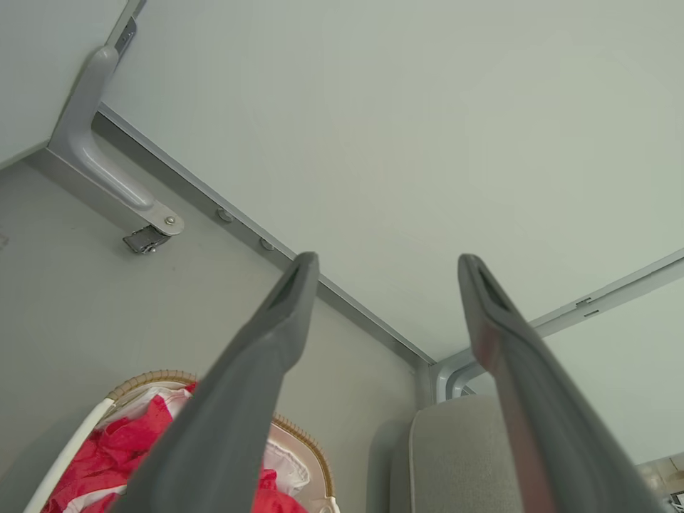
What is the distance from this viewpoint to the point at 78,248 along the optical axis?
541mm

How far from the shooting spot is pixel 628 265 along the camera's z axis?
0.67 metres

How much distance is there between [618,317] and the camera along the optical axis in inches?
29.90

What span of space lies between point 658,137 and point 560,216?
7.68 inches

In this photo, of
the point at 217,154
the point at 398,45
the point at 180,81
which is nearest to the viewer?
the point at 398,45

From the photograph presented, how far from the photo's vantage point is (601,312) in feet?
2.49

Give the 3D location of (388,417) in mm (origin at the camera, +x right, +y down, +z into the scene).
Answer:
(112, 378, 813)

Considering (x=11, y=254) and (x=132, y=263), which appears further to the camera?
(x=132, y=263)

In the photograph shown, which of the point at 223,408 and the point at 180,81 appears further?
the point at 180,81

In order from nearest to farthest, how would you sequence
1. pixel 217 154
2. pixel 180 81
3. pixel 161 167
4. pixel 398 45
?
1. pixel 398 45
2. pixel 180 81
3. pixel 217 154
4. pixel 161 167

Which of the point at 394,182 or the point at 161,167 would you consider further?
the point at 161,167

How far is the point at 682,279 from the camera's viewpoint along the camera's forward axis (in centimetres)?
67.0

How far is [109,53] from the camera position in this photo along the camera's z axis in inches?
16.60

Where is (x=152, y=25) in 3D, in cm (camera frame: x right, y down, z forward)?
(-27.6, -33.7, 50.8)

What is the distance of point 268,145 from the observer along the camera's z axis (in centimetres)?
60.5

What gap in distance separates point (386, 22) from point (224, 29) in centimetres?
23.4

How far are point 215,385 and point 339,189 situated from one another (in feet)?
1.94

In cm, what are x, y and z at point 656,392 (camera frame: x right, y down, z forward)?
(94.0, 41.1, 92.5)

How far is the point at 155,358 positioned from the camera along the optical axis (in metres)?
0.54

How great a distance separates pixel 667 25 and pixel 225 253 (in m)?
0.81

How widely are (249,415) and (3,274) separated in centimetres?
56.7

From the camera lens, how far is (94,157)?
20.35 inches

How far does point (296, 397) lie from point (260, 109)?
0.52 meters
